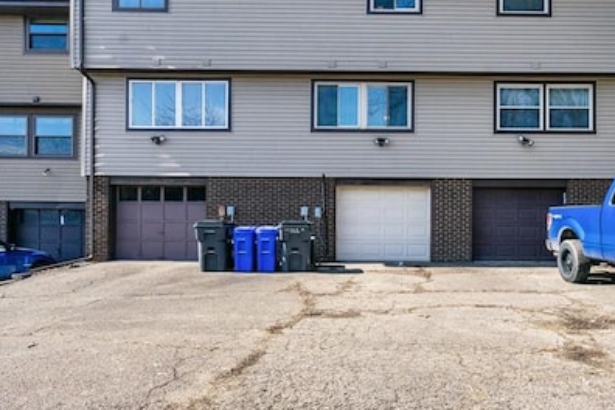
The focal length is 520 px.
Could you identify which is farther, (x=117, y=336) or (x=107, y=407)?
(x=117, y=336)

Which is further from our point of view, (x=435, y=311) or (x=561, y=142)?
(x=561, y=142)

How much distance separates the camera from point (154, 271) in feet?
41.0

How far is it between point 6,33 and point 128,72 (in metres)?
5.12

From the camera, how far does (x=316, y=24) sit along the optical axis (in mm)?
13874

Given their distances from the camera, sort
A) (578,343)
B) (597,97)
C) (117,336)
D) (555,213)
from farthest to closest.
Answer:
(597,97) → (555,213) → (117,336) → (578,343)

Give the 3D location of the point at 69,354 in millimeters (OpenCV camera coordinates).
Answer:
(-2402, 1538, 5606)

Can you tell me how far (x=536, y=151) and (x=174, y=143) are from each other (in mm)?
9590

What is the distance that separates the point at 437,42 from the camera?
13.5m

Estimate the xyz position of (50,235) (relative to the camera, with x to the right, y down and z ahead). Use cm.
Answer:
(-764, 94, 1677)

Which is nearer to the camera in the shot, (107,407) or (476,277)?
(107,407)

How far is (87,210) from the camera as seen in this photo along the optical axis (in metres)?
14.6

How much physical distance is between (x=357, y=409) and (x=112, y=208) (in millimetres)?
12377

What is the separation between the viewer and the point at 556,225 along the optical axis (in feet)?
31.8

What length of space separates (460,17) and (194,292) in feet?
31.7

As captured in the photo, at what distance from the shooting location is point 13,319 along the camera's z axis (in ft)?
25.7

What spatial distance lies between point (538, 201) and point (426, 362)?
33.6ft

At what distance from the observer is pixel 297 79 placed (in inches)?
557

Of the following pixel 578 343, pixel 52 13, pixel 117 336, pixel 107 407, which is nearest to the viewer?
pixel 107 407

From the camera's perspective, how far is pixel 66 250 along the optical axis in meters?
16.7

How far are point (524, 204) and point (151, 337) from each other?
10.7 m

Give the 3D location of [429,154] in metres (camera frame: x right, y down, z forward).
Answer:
(3.26, -1.34, 13.58)

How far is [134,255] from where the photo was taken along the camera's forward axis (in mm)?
14699
